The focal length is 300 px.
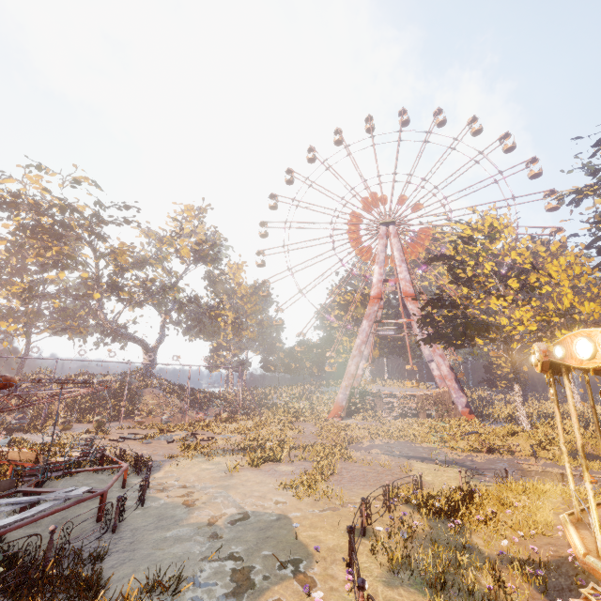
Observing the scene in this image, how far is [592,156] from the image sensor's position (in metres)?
29.3

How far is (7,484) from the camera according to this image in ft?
30.0

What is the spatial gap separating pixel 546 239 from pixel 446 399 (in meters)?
40.2

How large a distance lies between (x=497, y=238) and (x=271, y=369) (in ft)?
181

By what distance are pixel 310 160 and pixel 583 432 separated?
50.5m

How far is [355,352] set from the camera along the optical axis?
126 ft

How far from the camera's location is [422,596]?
6.33 metres

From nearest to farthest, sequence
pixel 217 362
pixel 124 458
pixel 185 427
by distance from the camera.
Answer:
pixel 124 458 → pixel 185 427 → pixel 217 362

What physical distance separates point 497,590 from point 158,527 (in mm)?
9054

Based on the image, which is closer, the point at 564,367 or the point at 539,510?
the point at 564,367

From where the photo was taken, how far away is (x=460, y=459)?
65.1 ft

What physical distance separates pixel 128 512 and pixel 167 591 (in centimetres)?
518

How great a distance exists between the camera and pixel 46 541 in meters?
8.83

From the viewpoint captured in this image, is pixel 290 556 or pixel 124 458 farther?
pixel 124 458

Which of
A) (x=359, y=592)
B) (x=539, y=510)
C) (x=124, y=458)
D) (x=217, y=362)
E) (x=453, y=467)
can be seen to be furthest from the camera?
(x=217, y=362)

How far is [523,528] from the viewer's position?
9.33 meters

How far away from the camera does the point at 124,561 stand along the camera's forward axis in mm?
7312

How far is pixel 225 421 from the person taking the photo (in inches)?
1323

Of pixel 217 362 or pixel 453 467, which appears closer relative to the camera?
pixel 453 467

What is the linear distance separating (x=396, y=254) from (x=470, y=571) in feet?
125

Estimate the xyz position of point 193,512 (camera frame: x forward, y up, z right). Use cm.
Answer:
(1008, -710, -357)

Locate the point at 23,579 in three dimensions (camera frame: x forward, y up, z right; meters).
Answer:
(6.62, -6.16, -6.11)

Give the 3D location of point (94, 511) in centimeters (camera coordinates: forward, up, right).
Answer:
(1028, -721, -705)
